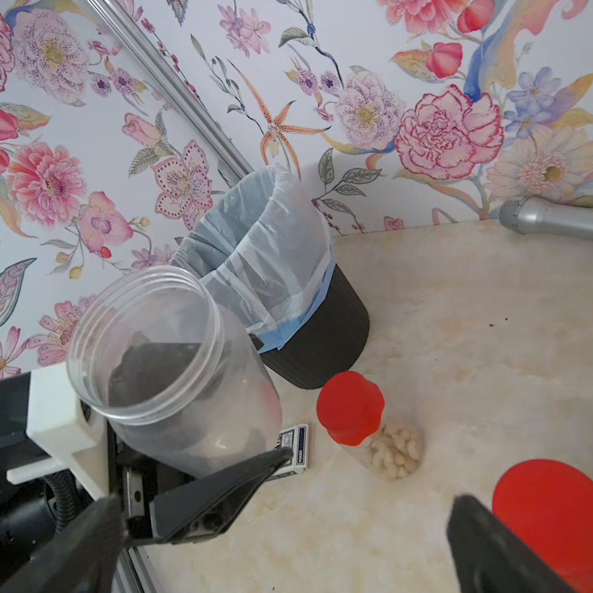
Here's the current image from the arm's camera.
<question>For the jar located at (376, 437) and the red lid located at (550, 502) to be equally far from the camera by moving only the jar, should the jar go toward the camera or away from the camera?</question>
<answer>toward the camera</answer>
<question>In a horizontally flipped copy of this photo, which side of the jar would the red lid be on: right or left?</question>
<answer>left</answer>
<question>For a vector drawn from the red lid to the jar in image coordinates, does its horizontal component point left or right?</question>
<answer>left</answer>
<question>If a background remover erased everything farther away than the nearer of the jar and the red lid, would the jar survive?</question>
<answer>no</answer>
